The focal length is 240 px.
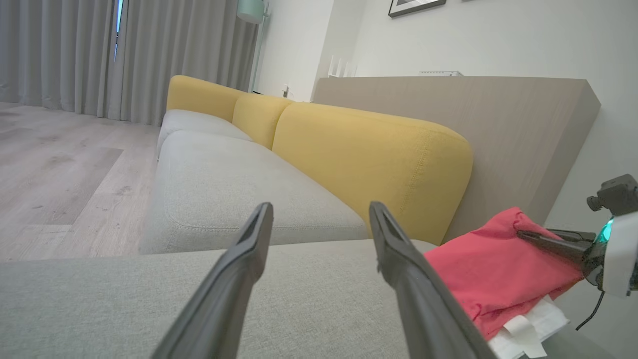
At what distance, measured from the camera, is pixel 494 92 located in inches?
31.78

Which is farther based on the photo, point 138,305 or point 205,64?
point 205,64

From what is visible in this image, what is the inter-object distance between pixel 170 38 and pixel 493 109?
11.069ft

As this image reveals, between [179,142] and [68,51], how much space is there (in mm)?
2693

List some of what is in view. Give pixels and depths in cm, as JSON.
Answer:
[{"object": "pale wood panel", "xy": [498, 114], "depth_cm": 79.4}, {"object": "wood floor", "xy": [60, 164], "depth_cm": 129.6}]

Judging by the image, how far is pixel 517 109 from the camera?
74.9cm

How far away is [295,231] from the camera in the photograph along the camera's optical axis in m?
0.59

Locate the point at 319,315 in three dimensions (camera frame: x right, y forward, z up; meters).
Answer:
(0.001, 0.270, -0.141)

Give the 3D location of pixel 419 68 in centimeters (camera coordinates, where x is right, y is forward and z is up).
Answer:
(58.0, 137.1, 69.5)

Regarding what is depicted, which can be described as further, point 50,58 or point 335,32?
point 50,58

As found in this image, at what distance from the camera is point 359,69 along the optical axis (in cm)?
181.7

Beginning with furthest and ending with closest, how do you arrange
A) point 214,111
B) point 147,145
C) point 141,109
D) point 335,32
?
point 141,109
point 214,111
point 147,145
point 335,32

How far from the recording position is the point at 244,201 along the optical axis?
0.59m

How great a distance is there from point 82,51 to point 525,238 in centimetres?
379.9

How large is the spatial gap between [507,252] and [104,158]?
6.876 feet

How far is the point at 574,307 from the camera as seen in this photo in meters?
0.70

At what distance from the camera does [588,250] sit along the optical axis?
0.28 m

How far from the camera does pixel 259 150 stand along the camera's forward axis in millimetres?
1274
